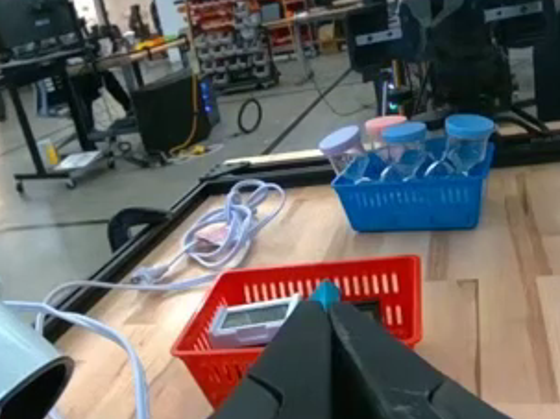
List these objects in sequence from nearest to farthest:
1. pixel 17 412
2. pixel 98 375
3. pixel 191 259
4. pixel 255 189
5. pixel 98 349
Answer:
pixel 17 412 < pixel 98 375 < pixel 98 349 < pixel 191 259 < pixel 255 189

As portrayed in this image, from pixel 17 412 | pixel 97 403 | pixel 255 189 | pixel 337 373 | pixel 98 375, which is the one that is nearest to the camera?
pixel 337 373

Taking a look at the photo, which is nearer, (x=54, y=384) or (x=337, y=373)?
(x=337, y=373)

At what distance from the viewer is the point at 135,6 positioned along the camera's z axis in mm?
5166

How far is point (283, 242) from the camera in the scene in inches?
25.44

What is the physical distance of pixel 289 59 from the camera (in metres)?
5.487

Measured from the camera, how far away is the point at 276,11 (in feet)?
16.608

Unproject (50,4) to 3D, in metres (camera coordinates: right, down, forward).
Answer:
(-1.467, -1.311, 3.829)

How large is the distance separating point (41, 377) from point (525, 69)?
36.73 inches

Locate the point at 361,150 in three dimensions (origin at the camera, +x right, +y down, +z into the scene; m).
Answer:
(0.083, -0.060, 0.612)

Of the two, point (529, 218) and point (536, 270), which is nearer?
point (536, 270)

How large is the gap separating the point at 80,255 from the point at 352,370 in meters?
3.146

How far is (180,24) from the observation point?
5.195 meters

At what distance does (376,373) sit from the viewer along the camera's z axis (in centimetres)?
7.7

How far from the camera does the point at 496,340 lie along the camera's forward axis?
0.410 m

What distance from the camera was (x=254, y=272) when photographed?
454 mm

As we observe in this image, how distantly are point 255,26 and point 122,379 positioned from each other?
16.203 feet

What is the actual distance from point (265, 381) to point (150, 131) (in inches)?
174.47

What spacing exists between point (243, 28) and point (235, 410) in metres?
5.280

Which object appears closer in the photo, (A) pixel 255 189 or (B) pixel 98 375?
(B) pixel 98 375

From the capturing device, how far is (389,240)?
1.965ft

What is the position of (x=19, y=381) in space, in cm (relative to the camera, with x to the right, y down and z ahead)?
(-13.4, 8.8, 30.3)

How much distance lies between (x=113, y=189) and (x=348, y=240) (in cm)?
362.7
